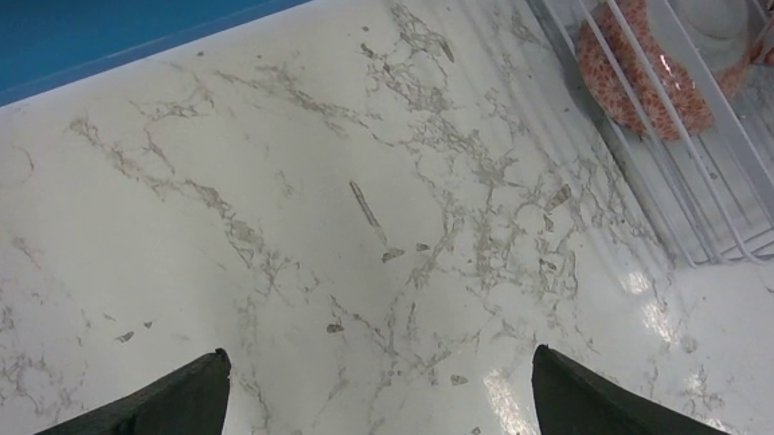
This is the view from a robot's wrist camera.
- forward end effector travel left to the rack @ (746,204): 21.9 centimetres
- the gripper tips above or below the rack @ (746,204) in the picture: Below
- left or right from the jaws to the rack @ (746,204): Right
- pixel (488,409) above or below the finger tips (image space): Below
